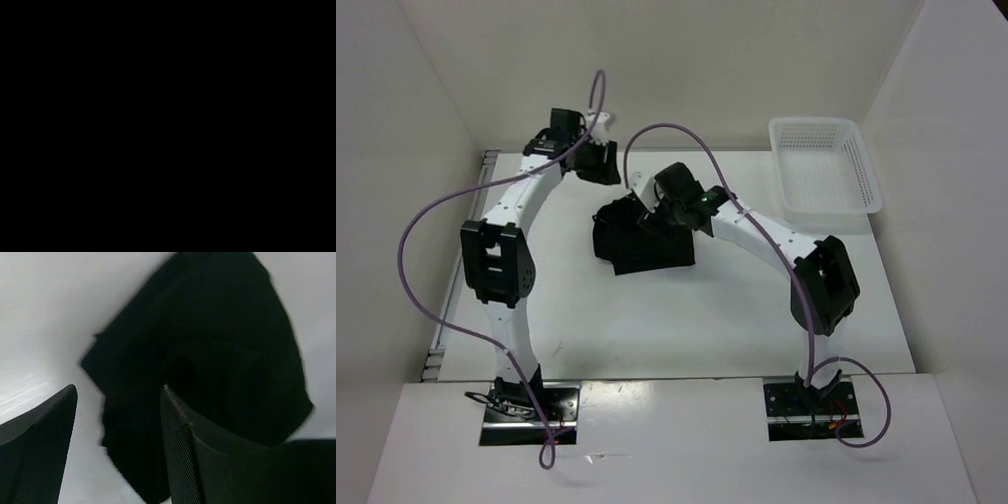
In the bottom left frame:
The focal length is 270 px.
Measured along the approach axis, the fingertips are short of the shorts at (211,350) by 13 centimeters.
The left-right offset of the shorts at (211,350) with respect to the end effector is 10 centimeters right.
